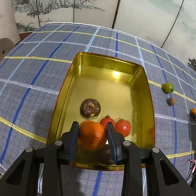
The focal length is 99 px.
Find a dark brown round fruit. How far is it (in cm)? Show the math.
Location: (90, 108)
Edges: (80, 108), (100, 108)
Size in the image = 100 - 80 = 20 px
Physical size ~ 3.9 cm
Depth = focal length * physical size / size in the image = 99 * 3.9 / 20 = 19.3 cm
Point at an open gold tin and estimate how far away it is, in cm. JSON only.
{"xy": [107, 60], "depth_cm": 23.6}
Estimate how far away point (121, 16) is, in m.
0.571
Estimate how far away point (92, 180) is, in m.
0.136
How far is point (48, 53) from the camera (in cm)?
28.7
